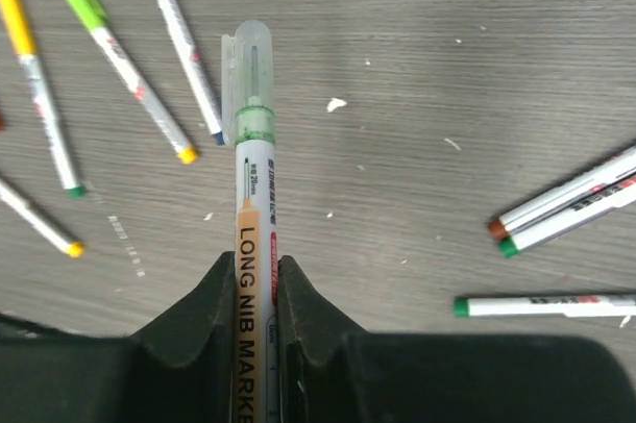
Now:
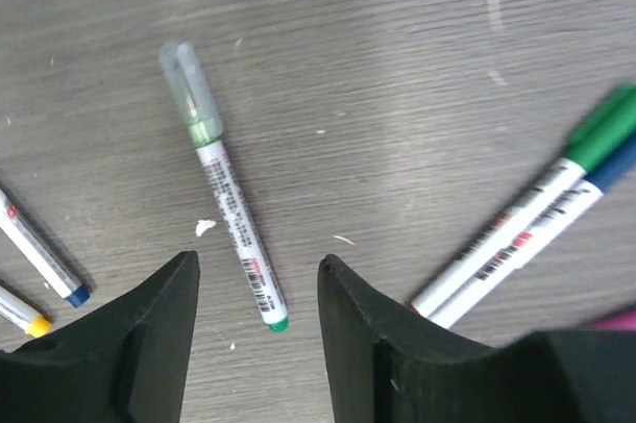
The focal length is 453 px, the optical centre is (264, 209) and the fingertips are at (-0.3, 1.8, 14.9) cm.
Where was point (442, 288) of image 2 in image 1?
[532, 210]
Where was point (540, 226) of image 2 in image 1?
out of view
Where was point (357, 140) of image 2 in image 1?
[489, 54]
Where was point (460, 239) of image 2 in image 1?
[565, 170]
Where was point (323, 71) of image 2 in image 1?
out of view
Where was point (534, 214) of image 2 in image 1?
out of view
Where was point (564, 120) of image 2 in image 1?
out of view
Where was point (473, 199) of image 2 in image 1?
[589, 134]
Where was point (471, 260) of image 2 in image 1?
[569, 190]
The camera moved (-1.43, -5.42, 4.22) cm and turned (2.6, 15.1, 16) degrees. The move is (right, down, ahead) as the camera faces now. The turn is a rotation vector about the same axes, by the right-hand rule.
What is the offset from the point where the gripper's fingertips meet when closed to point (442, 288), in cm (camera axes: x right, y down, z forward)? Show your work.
In image 1: (532, 210)
Lens distortion: small
With the camera's turn undone = (532, 210) rotated by (-2.6, -15.1, -16) degrees = (385, 179)
Disparity in y = 179 - 288 = -109 px
Pixels from centre = 179 - 209 = -30 px
Depth = (focal length * move down - pixels from centre * move ahead) / disparity = (453 * (-5.42) - (-30) * 4.22) / (-109) = (-2455.26 - (-126.6)) / (-109) = -2328.66 / (-109) = 21.4 cm
Right of the camera = (x - centre x) * depth / focal length = (442 - 264) * 21.4 / 453 = 8.4 cm
Down from the camera = (y - centre y) * depth / focal length = (288 - 209) * 21.4 / 453 = 3.7 cm
Offset = (right, down, depth) - fingertips = (8.4, 3.7, 21.4) - (-0.3, 1.8, 14.9) = (8.7, 1.9, 6.5) cm
If I closed now, would that point be between the fingertips? no
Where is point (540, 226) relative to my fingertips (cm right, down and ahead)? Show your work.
In image 1: out of view, so can't triangulate
Depth ≈ 19.7 cm
Right of the camera = (x - centre x) * depth / focal length = (540 - 264) * 19.7 / 453 = 12.0 cm
Down from the camera = (y - centre y) * depth / focal length = (226 - 209) * 19.7 / 453 = 0.7 cm
Offset = (right, down, depth) - fingertips = (12.0, 0.7, 19.7) - (-0.3, 1.8, 14.9) = (12.3, -1.1, 4.8) cm
If I closed now, would that point be between the fingertips? no
